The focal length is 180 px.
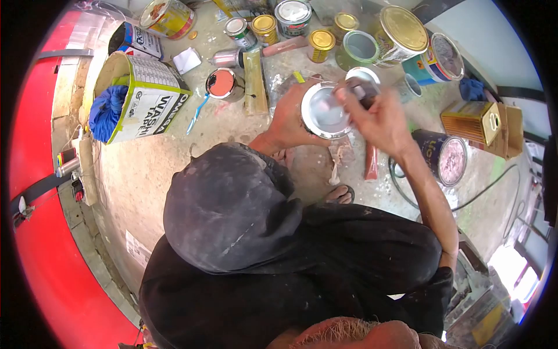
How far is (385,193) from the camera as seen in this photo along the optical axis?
62.4 cm

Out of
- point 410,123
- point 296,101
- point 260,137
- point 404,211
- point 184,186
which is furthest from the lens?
point 404,211

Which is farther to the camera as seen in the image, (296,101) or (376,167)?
(376,167)

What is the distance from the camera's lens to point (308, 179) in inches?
24.70

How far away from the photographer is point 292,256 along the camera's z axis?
28.0 cm

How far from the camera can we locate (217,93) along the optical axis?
450mm

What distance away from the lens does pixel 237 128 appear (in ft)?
1.961

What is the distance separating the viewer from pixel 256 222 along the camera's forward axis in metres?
0.143

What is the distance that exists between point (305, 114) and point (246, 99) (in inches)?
13.34

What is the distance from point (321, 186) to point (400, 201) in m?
0.360

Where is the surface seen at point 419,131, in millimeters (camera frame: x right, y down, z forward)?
(539, -197, 537)

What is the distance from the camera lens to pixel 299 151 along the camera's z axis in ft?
1.975

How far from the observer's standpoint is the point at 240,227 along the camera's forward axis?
0.132 metres

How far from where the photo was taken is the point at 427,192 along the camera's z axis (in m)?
0.213

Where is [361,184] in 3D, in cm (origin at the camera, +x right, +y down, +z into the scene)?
(29.3, 1.3, 62.3)

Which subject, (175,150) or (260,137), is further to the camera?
(175,150)

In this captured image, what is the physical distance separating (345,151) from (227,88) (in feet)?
1.405

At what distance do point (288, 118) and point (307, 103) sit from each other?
4.4 centimetres

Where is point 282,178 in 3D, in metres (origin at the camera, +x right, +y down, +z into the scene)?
(-0.001, -0.008, 0.502)

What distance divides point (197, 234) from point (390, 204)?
0.723 m

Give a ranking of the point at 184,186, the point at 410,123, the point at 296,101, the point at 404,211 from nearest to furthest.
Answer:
the point at 184,186 → the point at 296,101 → the point at 410,123 → the point at 404,211

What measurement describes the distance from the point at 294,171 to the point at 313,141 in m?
0.285

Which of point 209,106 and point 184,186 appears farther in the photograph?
point 209,106
